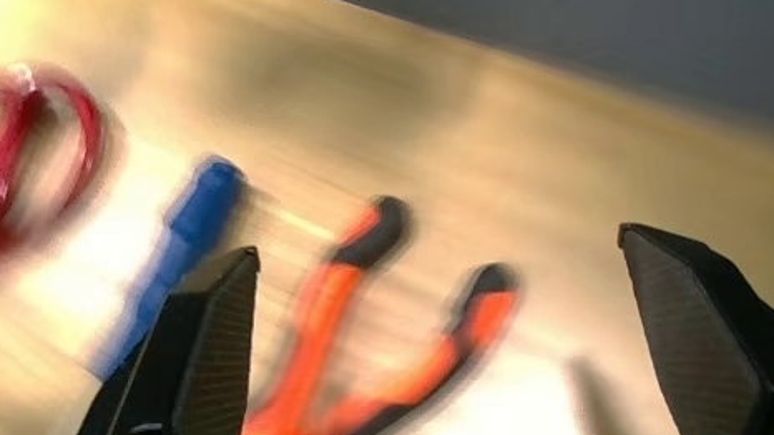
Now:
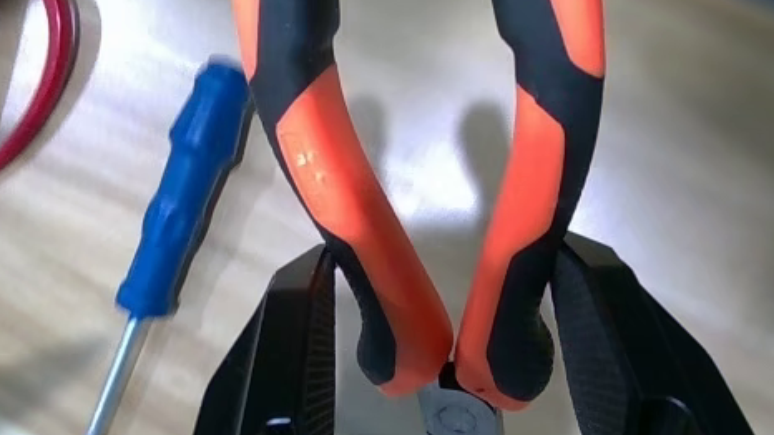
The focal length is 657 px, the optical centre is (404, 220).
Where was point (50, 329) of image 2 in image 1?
[29, 407]
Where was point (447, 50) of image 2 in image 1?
[423, 162]
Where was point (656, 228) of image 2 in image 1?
[623, 316]
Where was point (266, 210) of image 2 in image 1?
hidden
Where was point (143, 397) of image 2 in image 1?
out of view
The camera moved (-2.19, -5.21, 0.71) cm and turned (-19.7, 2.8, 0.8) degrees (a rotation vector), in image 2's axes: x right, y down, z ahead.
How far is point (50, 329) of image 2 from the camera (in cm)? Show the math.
Match in image 1: (29, 407)
Lens distortion: small
With the camera's turn undone = (29, 407) rotated by (19.7, -2.8, -0.8) degrees = (2, 184)
Shift in y = 184 − 329 = -145 px
Pixels from centre = 184 − 220 = -36 px
Depth = (focal length × move down − pixels from centre × move ahead) / shift = (657 × (-5.21) − (-36) × 0.71) / (-145) = (-3422.97 − (-25.56)) / (-145) = -3397.41 / (-145) = 23.4 cm
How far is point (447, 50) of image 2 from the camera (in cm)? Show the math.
Match in image 1: (423, 162)
Lens distortion: small
With the camera's turn undone = (423, 162) rotated by (19.7, -2.8, -0.8) degrees = (388, -83)
Shift in y = -83 − 50 = -133 px
Pixels from centre = -83 − 220 = -303 px
Depth = (focal length × move down − pixels from centre × move ahead) / shift = (657 × (-5.21) − (-303) × 0.71) / (-133) = (-3422.97 − (-215.13)) / (-133) = -3207.84 / (-133) = 24.1 cm
